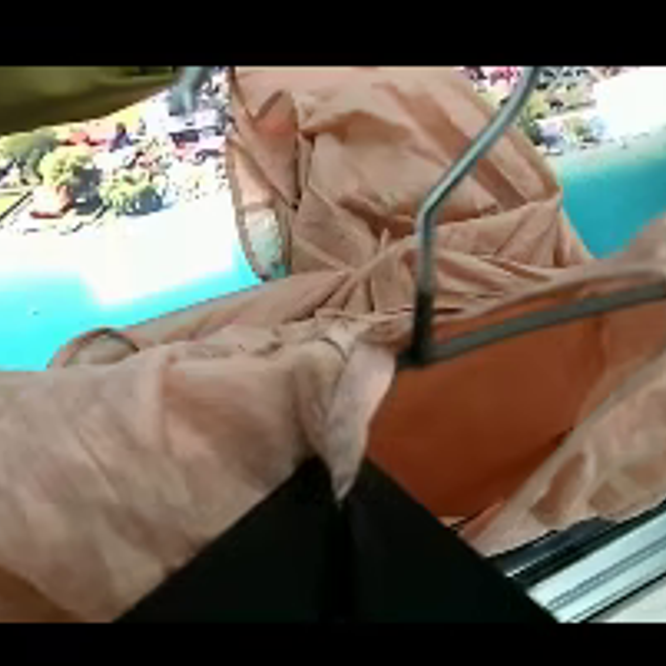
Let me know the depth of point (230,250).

Somewhere near 22.1 in.

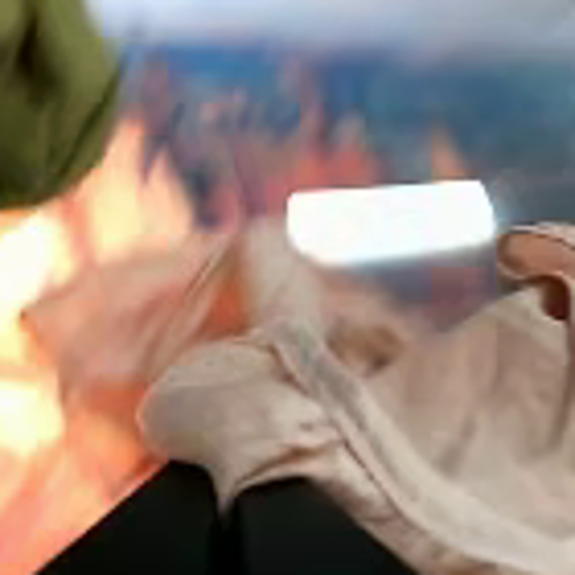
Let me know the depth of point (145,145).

Somewhere near 24.4 in.

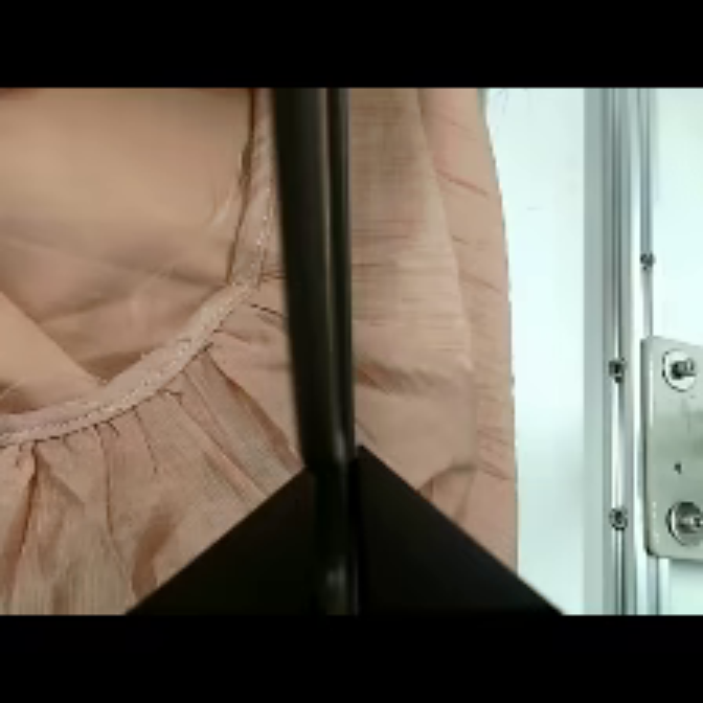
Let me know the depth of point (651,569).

Somewhere near 13.0 in.

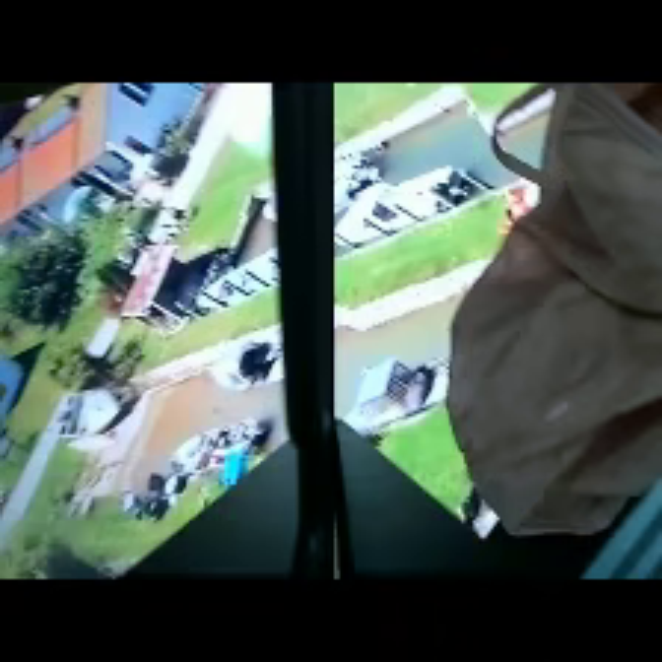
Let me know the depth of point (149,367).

Somewhere near 18.2 in.

